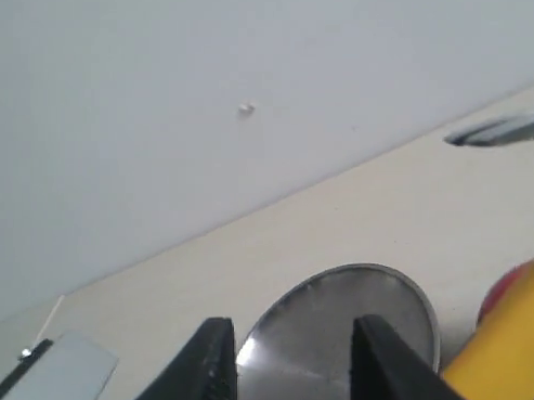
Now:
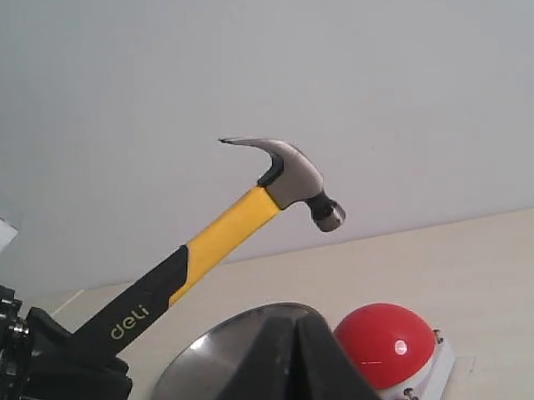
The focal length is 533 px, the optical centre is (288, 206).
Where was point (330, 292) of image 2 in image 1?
[392, 233]
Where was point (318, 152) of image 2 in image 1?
[317, 53]
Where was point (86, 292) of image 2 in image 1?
[66, 298]
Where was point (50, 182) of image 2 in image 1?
out of view
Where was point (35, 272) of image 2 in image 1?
out of view
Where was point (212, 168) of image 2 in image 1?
[177, 114]
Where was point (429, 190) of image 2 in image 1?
[479, 62]
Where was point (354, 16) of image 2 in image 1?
out of view
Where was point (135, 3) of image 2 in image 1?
out of view
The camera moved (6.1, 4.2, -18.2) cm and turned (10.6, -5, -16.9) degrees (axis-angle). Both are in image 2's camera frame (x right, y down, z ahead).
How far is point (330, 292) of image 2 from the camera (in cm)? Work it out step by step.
Match in image 1: (392, 233)
Lens distortion: small
Without the rotation = (392, 233) rotated by (-10.6, 5, 16.9) degrees = (417, 372)
Disparity in x = 417 - 330 = 87 px
Pixels from centre = 417 - 288 = 129 px
Depth = (focal length * move right - pixels from centre * move ahead) / disparity = (533 * 6.1 - 129 * (-18.2)) / 87 = (3251.3 - (-2347.8)) / 87 = 5599.1 / 87 = 64.4 cm
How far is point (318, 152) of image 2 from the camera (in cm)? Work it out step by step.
Match in image 1: (317, 53)
Lens distortion: small
Without the rotation = (317, 53) rotated by (-10.6, 5, 16.9) degrees = (390, 174)
Disparity in x = 390 - 318 = 72 px
Pixels from centre = 390 - 288 = 102 px
Depth = (focal length * move right - pixels from centre * move ahead) / disparity = (533 * 6.1 - 102 * (-18.2)) / 72 = (3251.3 - (-1856.4)) / 72 = 5107.7 / 72 = 70.9 cm
